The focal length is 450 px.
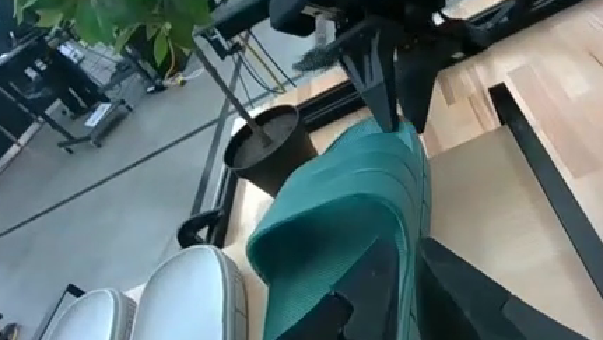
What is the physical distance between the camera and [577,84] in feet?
1.587

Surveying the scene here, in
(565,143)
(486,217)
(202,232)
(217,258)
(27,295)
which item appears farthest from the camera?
(27,295)

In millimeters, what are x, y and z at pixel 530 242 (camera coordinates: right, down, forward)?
(121, 38, 224)

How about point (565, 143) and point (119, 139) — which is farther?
point (119, 139)

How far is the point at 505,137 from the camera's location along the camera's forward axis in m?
0.286

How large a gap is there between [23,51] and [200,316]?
4540 mm

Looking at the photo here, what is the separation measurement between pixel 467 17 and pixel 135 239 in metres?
2.438

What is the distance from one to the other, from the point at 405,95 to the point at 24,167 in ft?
17.751

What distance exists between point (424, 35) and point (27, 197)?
4.615m

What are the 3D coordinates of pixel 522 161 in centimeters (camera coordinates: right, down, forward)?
(13.7, -0.5, 26.5)

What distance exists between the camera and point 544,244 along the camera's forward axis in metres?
0.219

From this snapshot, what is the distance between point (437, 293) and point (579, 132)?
452 millimetres

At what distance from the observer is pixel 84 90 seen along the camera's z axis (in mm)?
4409

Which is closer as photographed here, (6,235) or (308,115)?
(308,115)

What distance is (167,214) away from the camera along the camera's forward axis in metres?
2.715

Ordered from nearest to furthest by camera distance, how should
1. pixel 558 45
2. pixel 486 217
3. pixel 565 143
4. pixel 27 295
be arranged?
pixel 486 217 → pixel 565 143 → pixel 558 45 → pixel 27 295

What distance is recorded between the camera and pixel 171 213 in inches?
106.23

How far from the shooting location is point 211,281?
1.037 feet

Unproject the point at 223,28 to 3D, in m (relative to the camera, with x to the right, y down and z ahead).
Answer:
(-0.172, -0.319, 1.059)

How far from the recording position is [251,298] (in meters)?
0.318

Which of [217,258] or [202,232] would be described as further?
[202,232]

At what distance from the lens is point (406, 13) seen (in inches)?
13.02

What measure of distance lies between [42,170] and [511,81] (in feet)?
15.837
